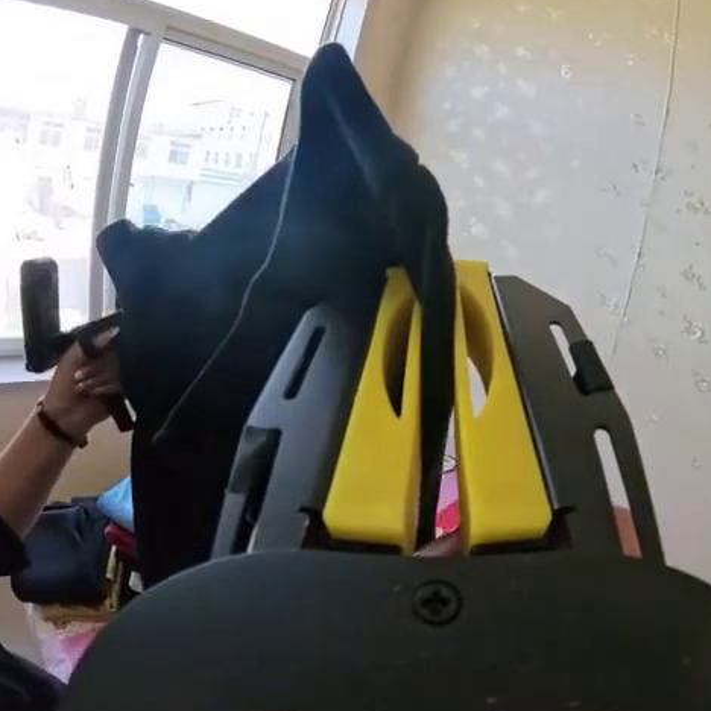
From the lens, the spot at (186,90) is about 1403 mm away.
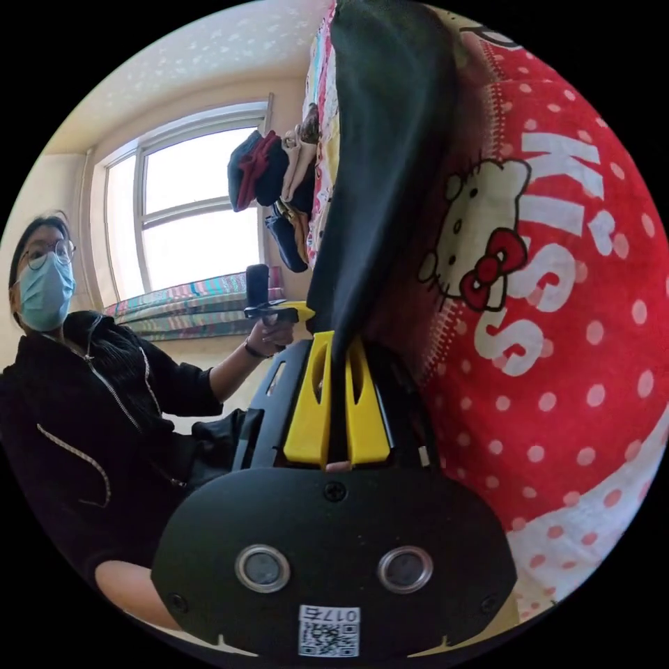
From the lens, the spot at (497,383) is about 57 mm away.
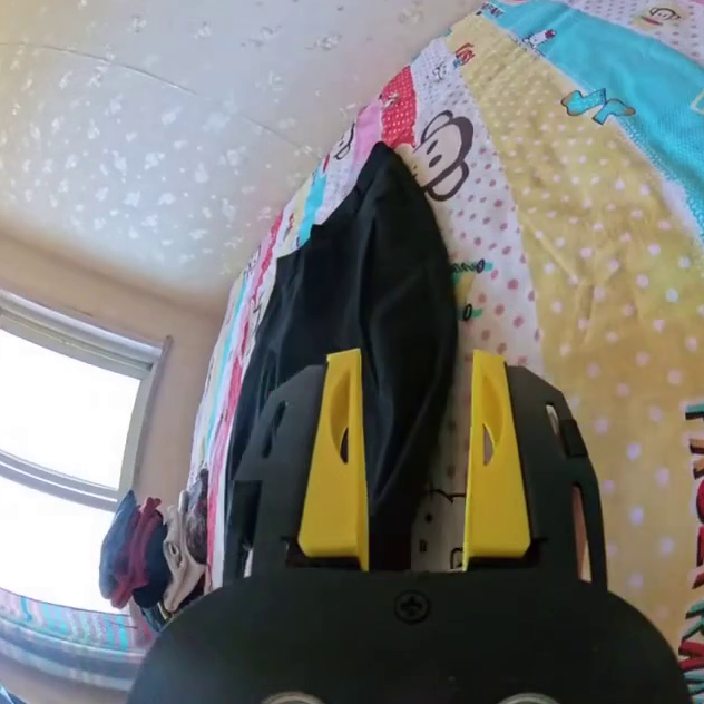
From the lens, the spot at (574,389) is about 116 mm away.
